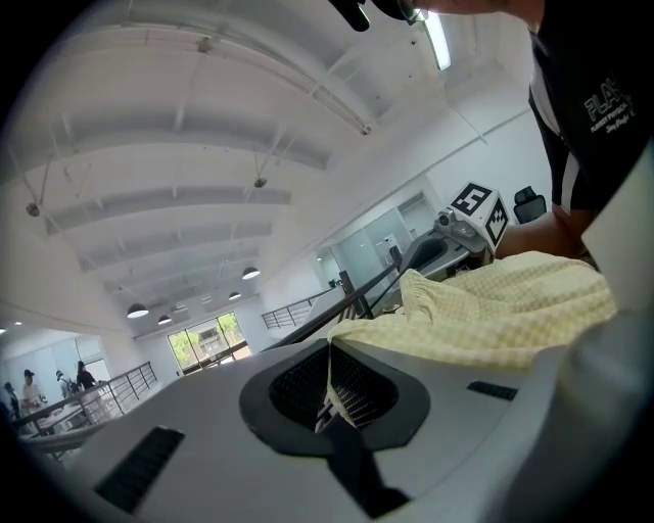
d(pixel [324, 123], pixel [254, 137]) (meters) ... 1.23
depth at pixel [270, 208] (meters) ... 4.18
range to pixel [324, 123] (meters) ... 2.19
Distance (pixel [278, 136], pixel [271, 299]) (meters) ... 5.95
